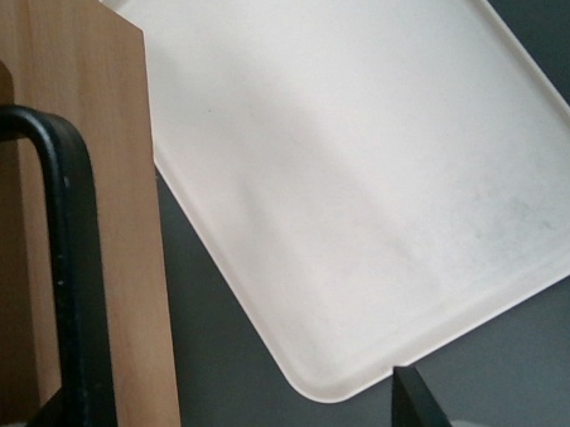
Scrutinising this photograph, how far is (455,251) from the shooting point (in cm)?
35.1

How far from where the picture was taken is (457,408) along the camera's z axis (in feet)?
1.166

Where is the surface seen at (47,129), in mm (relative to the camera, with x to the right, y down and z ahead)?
(-60, -21, 120)

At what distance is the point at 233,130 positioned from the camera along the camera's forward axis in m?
0.391

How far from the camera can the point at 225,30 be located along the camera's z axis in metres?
0.390

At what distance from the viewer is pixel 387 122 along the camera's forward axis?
360 mm

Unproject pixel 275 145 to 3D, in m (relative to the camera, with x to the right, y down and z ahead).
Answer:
(-0.008, -0.054, 0.383)

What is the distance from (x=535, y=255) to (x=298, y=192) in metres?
0.174

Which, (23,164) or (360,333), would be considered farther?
(360,333)

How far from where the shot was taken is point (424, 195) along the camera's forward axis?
35.5cm

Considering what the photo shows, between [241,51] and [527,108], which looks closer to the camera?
[527,108]

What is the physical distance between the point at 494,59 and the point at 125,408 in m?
0.316

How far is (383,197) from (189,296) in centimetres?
18.0

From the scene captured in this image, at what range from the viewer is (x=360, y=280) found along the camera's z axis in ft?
1.212

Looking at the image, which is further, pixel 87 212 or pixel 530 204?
pixel 530 204

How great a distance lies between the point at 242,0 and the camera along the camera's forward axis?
1.264 feet

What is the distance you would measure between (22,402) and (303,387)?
0.891 ft
